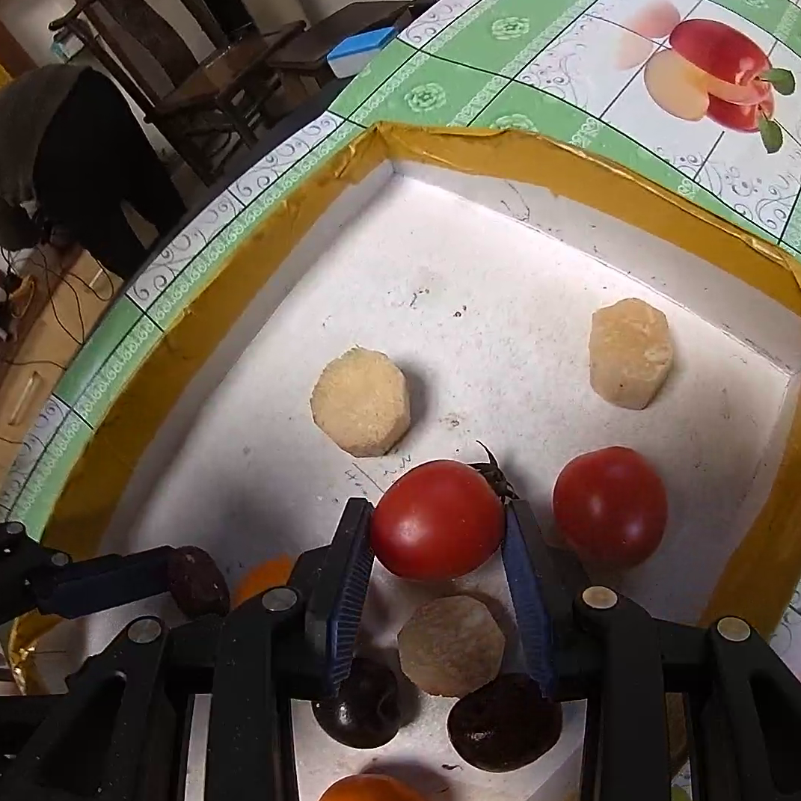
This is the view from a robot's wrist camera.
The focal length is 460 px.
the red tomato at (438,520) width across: 33 mm
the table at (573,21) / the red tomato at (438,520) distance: 245 mm
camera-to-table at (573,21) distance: 174 mm
